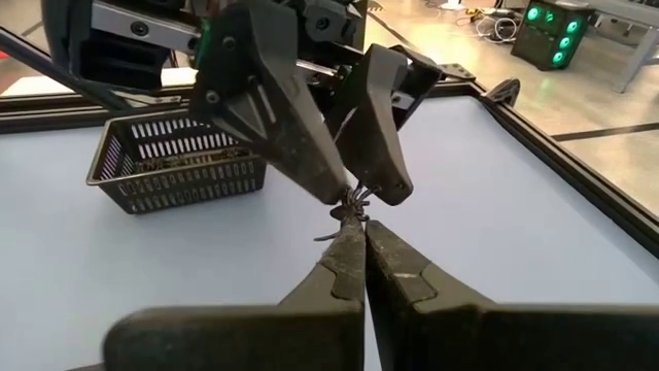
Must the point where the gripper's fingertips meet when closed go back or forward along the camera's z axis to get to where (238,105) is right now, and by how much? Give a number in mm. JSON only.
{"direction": "forward", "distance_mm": 35}

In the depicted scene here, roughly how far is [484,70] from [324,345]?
3.351 metres

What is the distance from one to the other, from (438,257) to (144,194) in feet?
0.863

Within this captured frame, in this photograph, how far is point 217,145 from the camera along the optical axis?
1.284ft

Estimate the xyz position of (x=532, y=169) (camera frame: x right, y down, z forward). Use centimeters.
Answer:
(23.6, -1.6, 38.4)

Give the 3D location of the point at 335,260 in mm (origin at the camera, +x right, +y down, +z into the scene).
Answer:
(2, 17, 76)

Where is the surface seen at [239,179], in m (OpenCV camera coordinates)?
(-0.085, -0.004, 0.320)

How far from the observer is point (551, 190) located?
1.172 feet

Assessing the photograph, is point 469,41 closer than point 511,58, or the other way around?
point 511,58

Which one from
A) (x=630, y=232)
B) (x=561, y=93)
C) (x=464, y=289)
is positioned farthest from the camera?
(x=561, y=93)

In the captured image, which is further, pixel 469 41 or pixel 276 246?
pixel 469 41

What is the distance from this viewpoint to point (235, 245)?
0.291 meters

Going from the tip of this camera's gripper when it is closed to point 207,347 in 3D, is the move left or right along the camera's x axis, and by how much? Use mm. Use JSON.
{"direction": "left", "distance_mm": 23}

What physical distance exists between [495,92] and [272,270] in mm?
409

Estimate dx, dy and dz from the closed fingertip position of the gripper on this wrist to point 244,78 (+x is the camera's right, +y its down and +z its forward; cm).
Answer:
(-4.5, -6.2, 3.0)

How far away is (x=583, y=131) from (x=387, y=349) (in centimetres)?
268.4

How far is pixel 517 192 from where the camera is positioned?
0.353 m

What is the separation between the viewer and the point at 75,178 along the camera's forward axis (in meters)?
0.355

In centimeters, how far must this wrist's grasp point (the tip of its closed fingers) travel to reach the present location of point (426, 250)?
20.2

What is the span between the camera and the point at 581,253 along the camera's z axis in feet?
0.962

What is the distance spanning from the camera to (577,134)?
212.2 cm

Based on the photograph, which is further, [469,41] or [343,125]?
[469,41]

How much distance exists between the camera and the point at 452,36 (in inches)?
143.65

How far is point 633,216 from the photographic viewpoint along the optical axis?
1.011ft

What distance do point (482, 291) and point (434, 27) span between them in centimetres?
426.0

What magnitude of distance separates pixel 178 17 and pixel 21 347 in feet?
0.804

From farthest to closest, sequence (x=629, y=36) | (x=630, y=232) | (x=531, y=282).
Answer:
(x=629, y=36), (x=630, y=232), (x=531, y=282)
